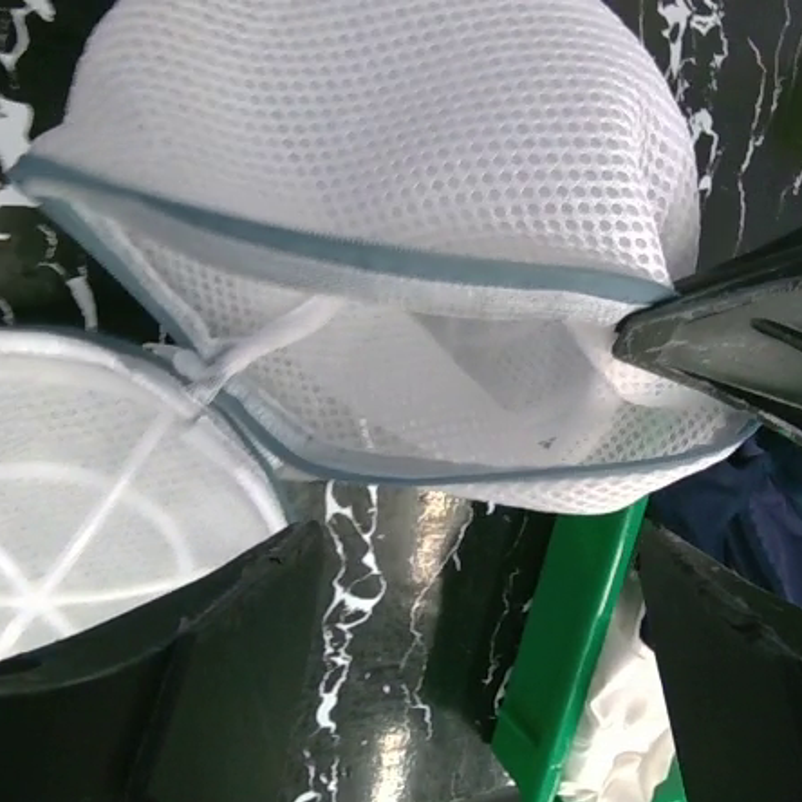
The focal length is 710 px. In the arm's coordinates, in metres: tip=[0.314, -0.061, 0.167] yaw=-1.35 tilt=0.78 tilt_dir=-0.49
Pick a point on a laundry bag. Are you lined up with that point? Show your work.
Laundry bag: at (394, 212)
Where the gripper would land if lowered vertically: (346, 438)
Gap right in the picture: about 0.004 m
Gap up in the picture: about 0.065 m
Picture right, in the arm's axes = (cos(yaw), sin(yaw)) = (cos(-1.35), sin(-1.35)) = (0.219, -0.976)
Picture up, in the arm's axes = (-sin(yaw), cos(yaw)) = (0.976, 0.219)
Move = gap right * picture right + gap up * picture up = 0.004 * (0.219, -0.976) + 0.065 * (0.976, 0.219) = (0.064, 0.010) m
New position = tip + move = (0.314, -0.061) + (0.064, 0.010) = (0.378, -0.051) m
Length of the move = sqrt(0.064^2 + 0.010^2) = 0.065 m
Lined up (within 0.02 m)? 0.065 >= 0.02, so no
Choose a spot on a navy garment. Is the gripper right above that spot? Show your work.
Navy garment: at (775, 513)
Where the gripper would land if lowered vertically: (346, 438)
Gap right in the picture: about 0.254 m
Gap up in the picture: about -0.090 m
Picture right, in the arm's axes = (cos(yaw), sin(yaw)) = (cos(-1.35), sin(-1.35)) = (0.219, -0.976)
Picture up, in the arm's axes = (-sin(yaw), cos(yaw)) = (0.976, 0.219)
Move = gap right * picture right + gap up * picture up = 0.254 * (0.219, -0.976) + (-0.090) * (0.976, 0.219) = (-0.032, -0.268) m
New position = tip + move = (0.314, -0.061) + (-0.032, -0.268) = (0.282, -0.329) m
Length of the move = sqrt((-0.032)^2 + (-0.268)^2) = 0.270 m
Lined up (within 0.02 m)? 0.270 >= 0.02, so no
